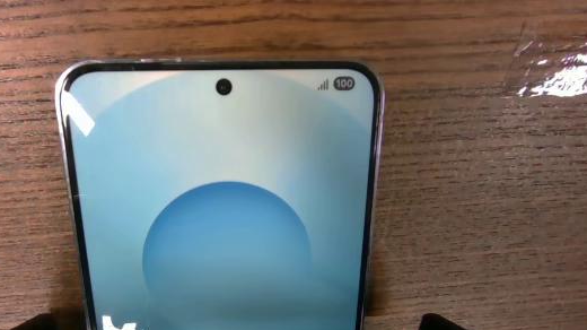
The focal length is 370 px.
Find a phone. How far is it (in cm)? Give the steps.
Location: (221, 150)
Edges: (75, 233), (370, 233)
Apparent span = 370 - 75 = 295 px
Physical span ≈ 7.0 cm
Depth = focal length × physical span / apparent span = 370 × 7.0 / 295 = 8.8 cm
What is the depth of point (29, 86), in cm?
8.2
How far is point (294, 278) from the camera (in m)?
0.091
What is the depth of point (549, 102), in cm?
9.4
